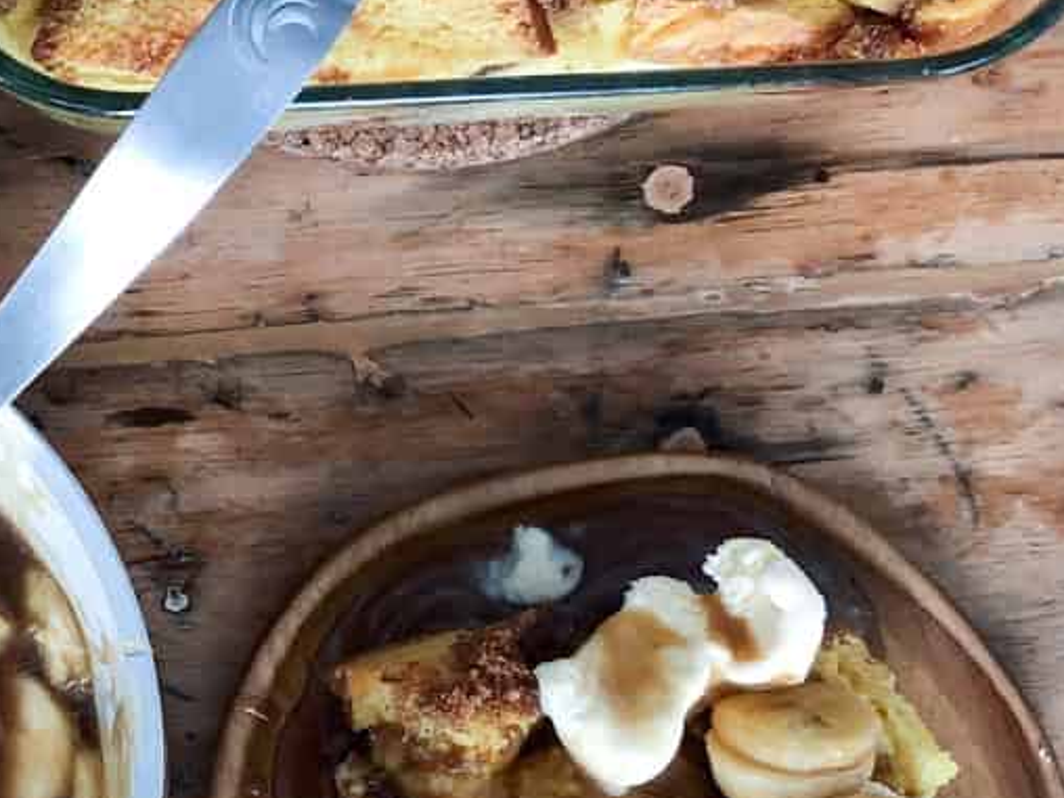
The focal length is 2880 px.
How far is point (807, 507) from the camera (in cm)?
60.4
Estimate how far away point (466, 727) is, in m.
0.575
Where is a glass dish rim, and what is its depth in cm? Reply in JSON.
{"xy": [507, 95], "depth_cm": 54.0}
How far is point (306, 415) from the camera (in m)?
0.609
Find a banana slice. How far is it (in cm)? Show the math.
Position in the image: (792, 742)
Endpoints: (708, 759), (878, 729)
Size in the image = sqrt((878 - 708)^2 + (759 - 729)^2) = 173 px
Real size ≈ 3.4 cm
Depth = focal length * real size / size in the image = 2880 * 3.4 / 173 = 56.6 cm
